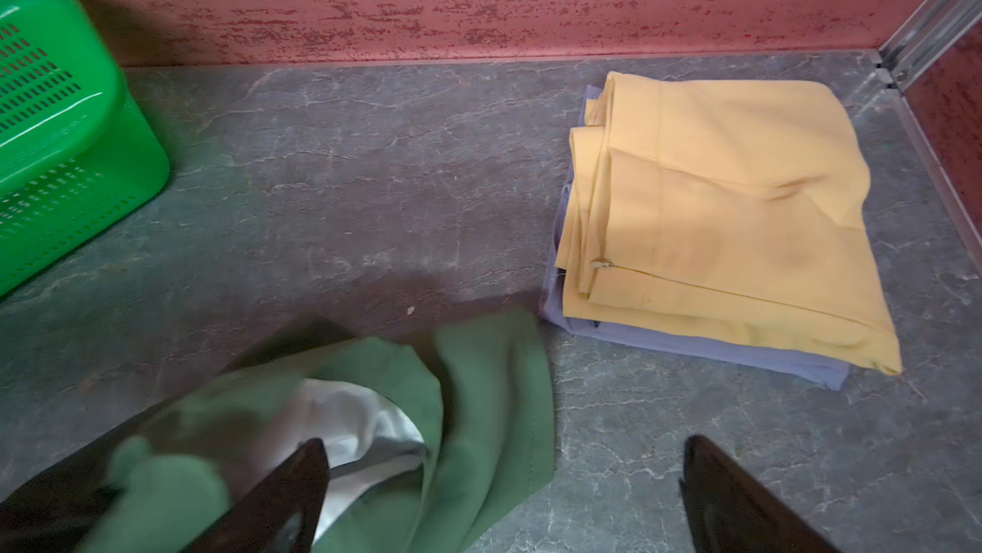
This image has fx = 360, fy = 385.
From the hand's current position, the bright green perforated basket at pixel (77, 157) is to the left.
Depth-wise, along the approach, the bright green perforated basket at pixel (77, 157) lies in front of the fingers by 0.23 m.
